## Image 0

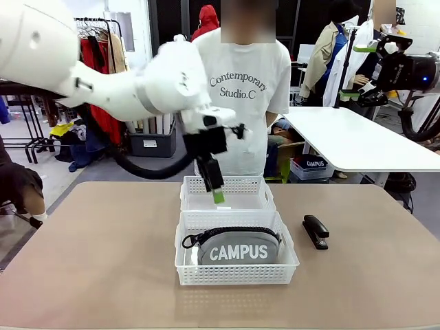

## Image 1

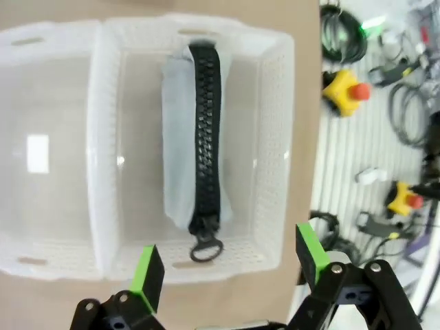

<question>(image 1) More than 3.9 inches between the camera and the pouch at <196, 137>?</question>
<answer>yep</answer>
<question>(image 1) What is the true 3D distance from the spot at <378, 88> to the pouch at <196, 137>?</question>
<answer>~22.3 inches</answer>
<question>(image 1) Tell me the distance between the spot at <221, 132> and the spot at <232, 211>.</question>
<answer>~4.4 inches</answer>
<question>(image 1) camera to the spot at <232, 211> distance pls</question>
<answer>~13.7 inches</answer>
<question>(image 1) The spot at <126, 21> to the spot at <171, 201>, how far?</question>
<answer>~8.6 inches</answer>
